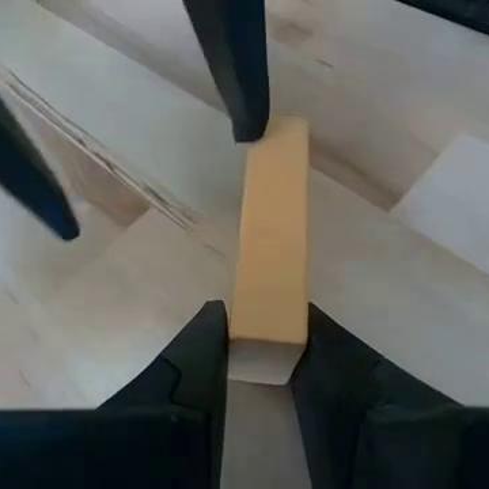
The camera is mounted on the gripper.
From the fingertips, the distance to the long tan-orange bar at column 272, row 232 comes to 2.6 cm.
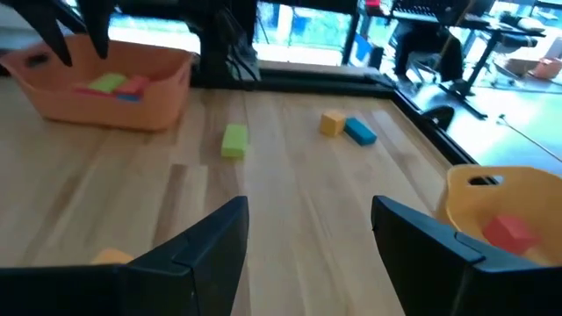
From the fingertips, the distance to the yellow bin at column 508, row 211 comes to 32.4 cm.
